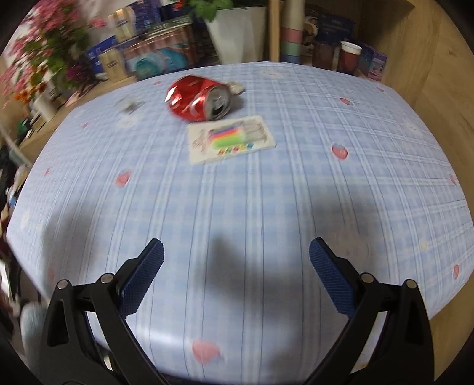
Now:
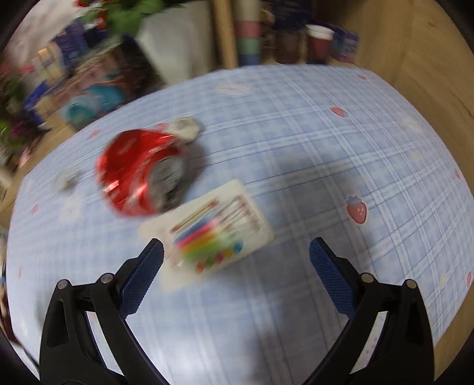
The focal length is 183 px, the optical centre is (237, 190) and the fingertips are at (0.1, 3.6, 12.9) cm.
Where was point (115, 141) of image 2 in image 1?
[183, 78]
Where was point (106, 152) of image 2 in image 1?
[176, 82]
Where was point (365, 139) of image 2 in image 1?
[360, 119]
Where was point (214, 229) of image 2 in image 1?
[237, 131]
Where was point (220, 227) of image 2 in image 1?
[242, 132]
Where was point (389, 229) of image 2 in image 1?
[366, 172]
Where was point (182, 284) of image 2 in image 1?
[205, 158]
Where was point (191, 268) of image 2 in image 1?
[215, 152]
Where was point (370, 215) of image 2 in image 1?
[350, 158]
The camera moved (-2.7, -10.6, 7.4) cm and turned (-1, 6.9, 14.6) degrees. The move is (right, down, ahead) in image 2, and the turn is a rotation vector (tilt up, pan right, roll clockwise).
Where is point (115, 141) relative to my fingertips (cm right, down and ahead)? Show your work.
Match in image 1: (183, 78)
Lens distortion: too large to triangulate
Estimated depth: about 15.3 cm
Right of the camera: about -12.6 cm
Down from the camera: about -5.0 cm
Offset = (right, down, depth) - fingertips = (-12.6, -5.0, 15.3) - (0.1, 3.6, 12.9) = (-12.7, -8.6, 2.4) cm
Would closing now pinch that exact spot? no
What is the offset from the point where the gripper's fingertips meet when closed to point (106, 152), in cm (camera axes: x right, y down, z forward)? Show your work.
Match in image 1: (176, 82)
Lens distortion: too large to triangulate
Estimated depth: about 14.5 cm
Right of the camera: about -13.0 cm
Down from the camera: about -3.7 cm
Offset = (right, down, depth) - fingertips = (-13.0, -3.7, 14.5) - (0.1, 3.6, 12.9) = (-13.1, -7.3, 1.6) cm
Would closing now pinch that exact spot? no
